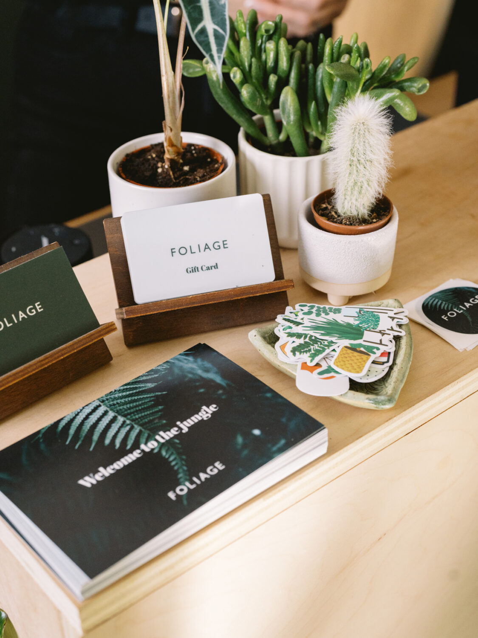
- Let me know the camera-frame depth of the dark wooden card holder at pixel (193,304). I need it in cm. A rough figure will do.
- 52 centimetres
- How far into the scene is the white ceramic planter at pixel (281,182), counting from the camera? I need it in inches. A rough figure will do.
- 23 inches
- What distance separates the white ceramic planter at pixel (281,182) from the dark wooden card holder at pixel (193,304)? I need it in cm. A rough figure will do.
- 12 centimetres
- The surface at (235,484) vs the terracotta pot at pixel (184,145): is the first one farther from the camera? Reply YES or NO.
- NO
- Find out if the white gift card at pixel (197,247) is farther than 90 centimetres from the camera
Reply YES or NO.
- NO
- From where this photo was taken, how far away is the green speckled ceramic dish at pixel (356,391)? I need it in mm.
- 481 millimetres
